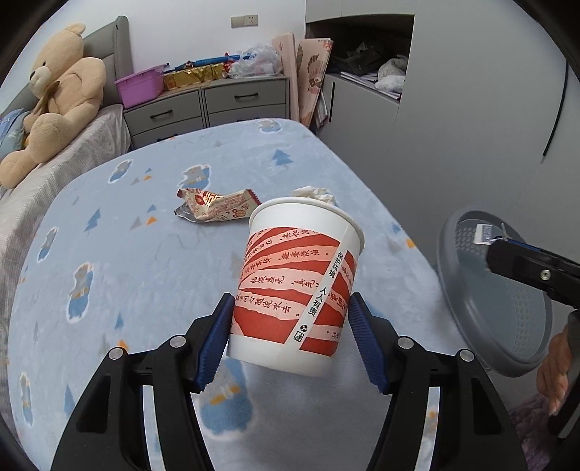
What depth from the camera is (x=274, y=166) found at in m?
0.339

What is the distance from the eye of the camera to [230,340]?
0.096 meters

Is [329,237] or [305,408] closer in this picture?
[329,237]

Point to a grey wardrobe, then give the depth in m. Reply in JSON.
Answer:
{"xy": [453, 109], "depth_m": 0.391}

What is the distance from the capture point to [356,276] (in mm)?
218

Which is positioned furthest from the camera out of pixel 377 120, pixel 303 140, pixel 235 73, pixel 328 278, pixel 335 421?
pixel 235 73

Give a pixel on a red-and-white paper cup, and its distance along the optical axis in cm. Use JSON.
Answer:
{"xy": [297, 283], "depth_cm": 9.3}

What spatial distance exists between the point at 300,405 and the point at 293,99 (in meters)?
1.328

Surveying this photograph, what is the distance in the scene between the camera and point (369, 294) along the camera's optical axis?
205 mm

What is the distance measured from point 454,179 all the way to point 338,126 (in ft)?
2.436

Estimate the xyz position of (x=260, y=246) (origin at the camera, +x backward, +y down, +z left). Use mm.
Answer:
(-107, 0, 15)

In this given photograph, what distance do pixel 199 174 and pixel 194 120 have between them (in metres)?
0.953

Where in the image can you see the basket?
(500,308)

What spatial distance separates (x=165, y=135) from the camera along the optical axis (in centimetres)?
98.2

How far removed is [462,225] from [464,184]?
30.4 cm

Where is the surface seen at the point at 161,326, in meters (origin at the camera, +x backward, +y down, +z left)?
(-0.176, 0.075, 0.123)

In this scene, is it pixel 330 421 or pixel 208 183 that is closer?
pixel 330 421

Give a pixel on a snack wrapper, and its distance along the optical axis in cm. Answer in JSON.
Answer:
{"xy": [218, 207], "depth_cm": 24.1}

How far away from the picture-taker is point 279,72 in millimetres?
964

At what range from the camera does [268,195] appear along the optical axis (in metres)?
0.293

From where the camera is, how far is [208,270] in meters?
0.218
